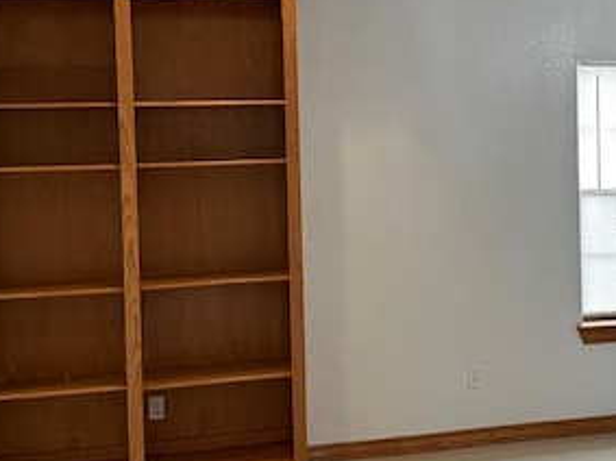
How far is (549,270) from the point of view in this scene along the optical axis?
4.98 meters

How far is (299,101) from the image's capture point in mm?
4613

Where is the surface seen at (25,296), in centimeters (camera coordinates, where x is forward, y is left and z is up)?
(438, 118, -27)

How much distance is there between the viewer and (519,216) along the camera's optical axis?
16.2 ft

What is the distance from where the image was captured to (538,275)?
497 cm

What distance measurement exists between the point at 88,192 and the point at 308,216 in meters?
1.02

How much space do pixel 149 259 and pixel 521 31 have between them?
2164mm

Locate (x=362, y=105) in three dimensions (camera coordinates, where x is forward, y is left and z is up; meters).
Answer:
(4.80, -0.27, 0.62)

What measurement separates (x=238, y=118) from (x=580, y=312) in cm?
203

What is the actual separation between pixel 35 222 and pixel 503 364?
2.38m

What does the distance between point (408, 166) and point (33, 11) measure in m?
1.88

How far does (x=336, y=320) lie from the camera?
4.88 meters

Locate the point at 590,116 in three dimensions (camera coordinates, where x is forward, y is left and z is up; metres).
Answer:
(5.02, -1.51, 0.61)

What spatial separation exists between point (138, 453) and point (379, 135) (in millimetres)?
1835

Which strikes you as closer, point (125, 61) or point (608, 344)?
point (125, 61)

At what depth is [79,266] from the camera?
468 cm

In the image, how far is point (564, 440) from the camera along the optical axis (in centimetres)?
502

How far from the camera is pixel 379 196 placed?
15.9 feet

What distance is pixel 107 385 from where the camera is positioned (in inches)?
175
